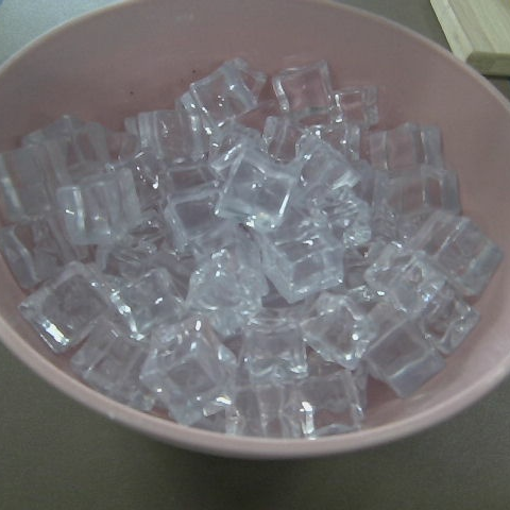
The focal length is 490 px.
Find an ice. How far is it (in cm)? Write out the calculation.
Pixel: (189, 367)
Endpoints: (157, 328), (220, 410)
Size in the image = sqrt((220 - 157)**2 + (410 - 328)**2) = 103 px
True size ~ 3.4 cm
Depth = focal length * true size / size in the image = 490 * 3.4 / 103 = 16.2 cm
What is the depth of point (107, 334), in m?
0.166
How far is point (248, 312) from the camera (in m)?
0.176
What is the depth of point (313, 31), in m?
0.233
